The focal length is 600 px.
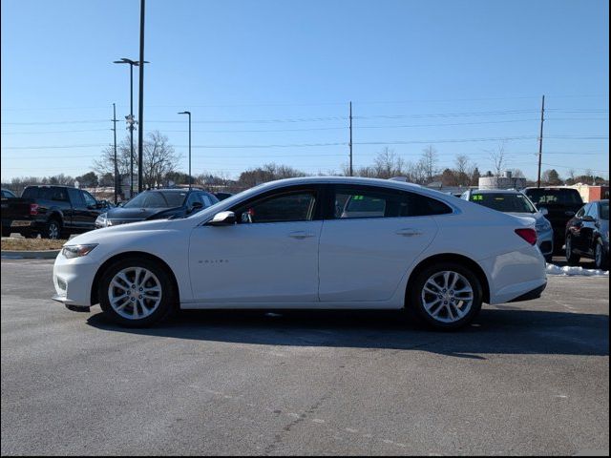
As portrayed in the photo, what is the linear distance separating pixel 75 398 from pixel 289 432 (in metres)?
1.63

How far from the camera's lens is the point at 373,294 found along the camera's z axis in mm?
6246

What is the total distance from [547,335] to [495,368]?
1492 millimetres

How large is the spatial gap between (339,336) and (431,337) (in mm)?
932

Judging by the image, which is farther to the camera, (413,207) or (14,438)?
(413,207)

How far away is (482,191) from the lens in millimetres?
14586

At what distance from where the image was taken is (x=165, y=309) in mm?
6289

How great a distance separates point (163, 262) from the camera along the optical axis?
6.31 metres

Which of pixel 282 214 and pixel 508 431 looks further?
pixel 282 214

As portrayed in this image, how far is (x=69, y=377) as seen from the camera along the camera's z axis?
15.4ft

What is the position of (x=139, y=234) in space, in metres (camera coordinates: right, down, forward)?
(-1.74, 0.06, 6.31)

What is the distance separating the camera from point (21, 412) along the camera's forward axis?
4004 mm

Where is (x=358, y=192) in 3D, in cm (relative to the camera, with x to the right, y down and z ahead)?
(58, -40, 651)

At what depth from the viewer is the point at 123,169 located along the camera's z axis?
52.1 m

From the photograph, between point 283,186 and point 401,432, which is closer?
point 401,432

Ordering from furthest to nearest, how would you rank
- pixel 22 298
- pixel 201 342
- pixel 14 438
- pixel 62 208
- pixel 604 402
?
1. pixel 62 208
2. pixel 22 298
3. pixel 201 342
4. pixel 604 402
5. pixel 14 438

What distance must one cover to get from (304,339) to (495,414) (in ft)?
7.68

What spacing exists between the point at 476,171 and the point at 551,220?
4409 cm

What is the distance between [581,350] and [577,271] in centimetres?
652

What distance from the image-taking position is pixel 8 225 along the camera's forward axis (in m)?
16.0

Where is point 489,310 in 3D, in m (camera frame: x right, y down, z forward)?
(2.33, 1.03, 7.58)

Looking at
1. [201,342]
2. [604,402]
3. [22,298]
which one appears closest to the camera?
[604,402]

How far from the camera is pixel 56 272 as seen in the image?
653cm
